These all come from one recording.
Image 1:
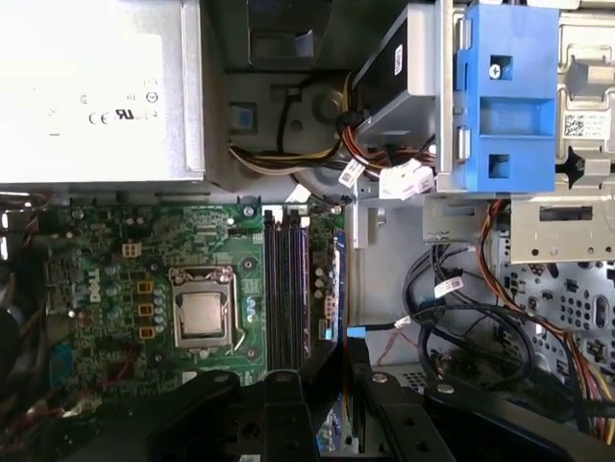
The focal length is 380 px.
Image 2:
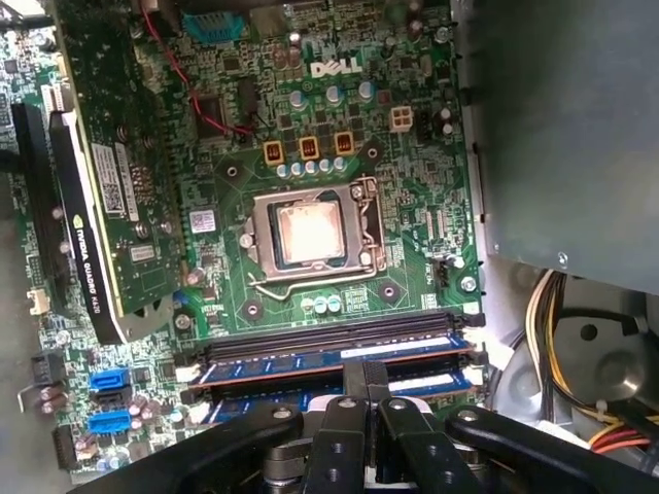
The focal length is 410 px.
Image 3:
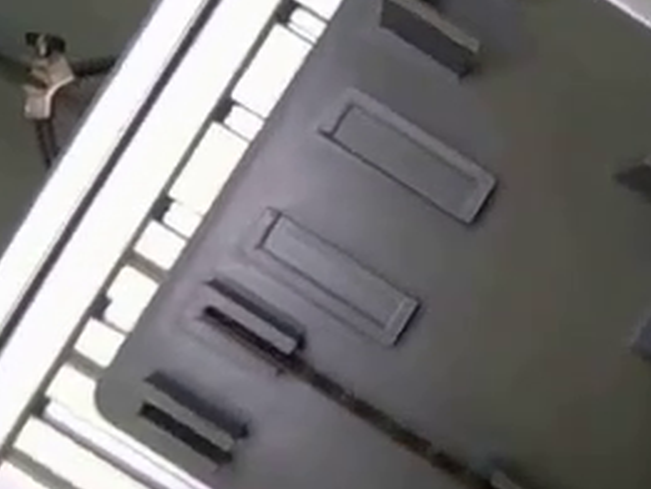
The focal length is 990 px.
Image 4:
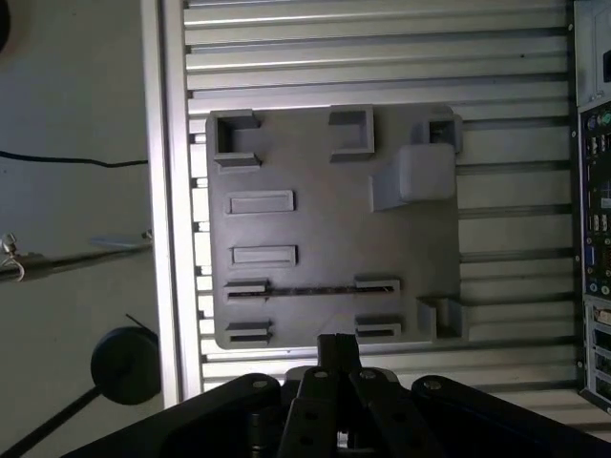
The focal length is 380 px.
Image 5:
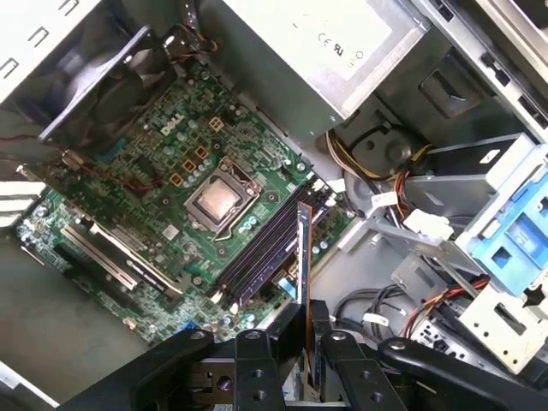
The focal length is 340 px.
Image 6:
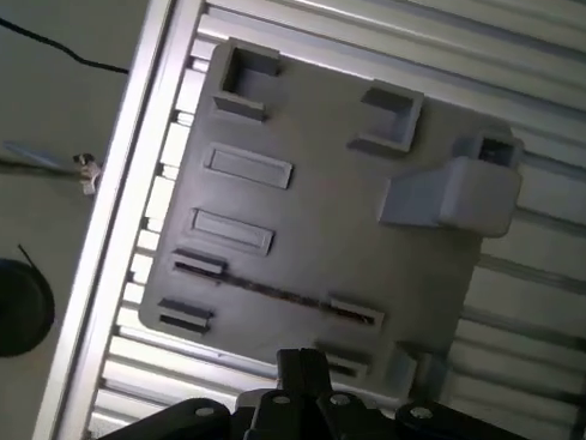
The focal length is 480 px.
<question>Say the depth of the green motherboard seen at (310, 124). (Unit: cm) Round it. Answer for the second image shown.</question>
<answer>21cm</answer>
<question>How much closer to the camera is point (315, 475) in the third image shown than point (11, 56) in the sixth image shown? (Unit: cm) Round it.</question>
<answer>77cm</answer>
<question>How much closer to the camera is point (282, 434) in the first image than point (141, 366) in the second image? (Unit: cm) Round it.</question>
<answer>15cm</answer>
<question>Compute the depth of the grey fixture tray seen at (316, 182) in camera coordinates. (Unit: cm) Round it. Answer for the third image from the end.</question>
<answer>33cm</answer>
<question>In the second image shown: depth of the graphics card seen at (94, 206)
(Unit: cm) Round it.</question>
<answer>15cm</answer>
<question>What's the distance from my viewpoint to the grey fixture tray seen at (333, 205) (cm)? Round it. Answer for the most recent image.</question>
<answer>33cm</answer>
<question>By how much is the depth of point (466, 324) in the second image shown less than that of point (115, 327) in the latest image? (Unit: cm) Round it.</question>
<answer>12cm</answer>
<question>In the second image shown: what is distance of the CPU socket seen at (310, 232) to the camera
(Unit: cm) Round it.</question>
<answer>21cm</answer>
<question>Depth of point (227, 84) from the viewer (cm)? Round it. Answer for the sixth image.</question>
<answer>30cm</answer>
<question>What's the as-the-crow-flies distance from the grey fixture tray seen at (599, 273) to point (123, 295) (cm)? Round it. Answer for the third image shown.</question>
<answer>16cm</answer>
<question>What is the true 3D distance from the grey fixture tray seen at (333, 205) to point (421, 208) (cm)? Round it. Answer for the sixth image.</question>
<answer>10cm</answer>
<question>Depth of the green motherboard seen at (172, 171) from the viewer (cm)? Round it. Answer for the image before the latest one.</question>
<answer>34cm</answer>
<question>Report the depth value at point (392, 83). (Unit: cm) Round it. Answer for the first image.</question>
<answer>20cm</answer>
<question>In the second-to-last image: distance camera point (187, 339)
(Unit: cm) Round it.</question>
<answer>11cm</answer>
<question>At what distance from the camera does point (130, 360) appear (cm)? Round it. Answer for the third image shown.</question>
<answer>33cm</answer>
